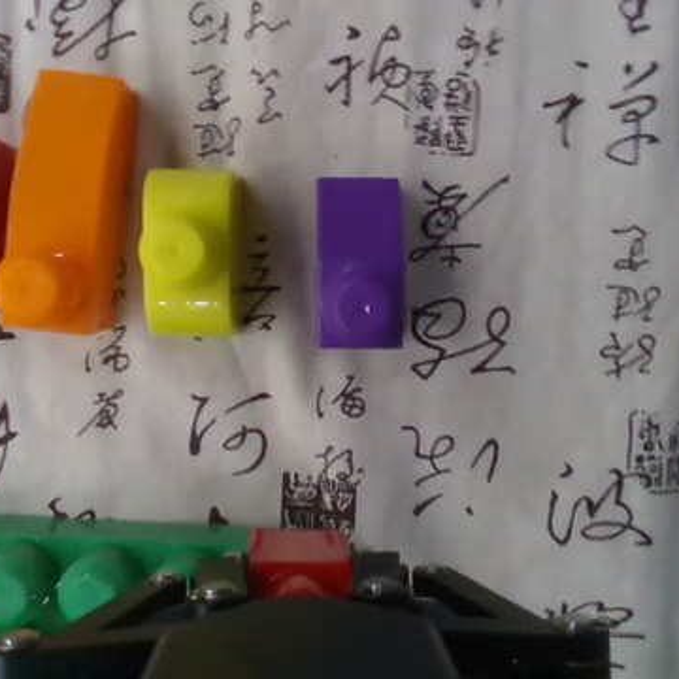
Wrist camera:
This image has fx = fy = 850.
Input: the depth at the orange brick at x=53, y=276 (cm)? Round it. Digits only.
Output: 28
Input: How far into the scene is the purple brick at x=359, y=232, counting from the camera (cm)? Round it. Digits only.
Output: 30
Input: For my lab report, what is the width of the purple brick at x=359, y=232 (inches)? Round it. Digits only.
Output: 1
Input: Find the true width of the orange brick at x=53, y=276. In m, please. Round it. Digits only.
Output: 0.04
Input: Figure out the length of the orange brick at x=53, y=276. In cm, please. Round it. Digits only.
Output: 10
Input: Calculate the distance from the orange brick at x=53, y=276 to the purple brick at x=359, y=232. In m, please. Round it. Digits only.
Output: 0.10
